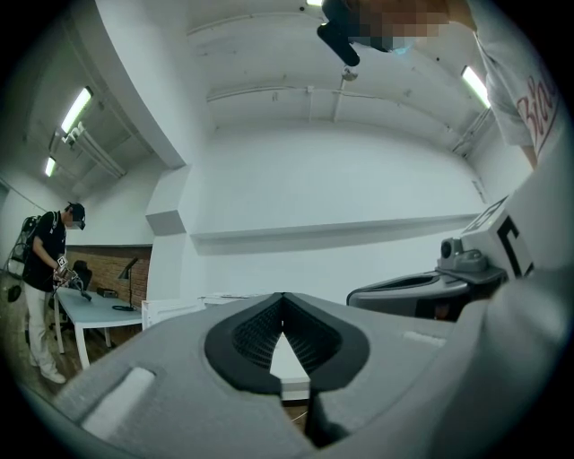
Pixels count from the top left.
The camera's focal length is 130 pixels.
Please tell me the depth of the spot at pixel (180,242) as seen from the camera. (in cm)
95.6 cm.
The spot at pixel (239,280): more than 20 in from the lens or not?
Yes.
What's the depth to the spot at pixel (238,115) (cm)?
154.9 cm.
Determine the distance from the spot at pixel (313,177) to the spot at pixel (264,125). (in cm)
118.7 cm.
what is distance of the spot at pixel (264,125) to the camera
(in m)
1.614 m.
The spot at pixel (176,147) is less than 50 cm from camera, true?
No.
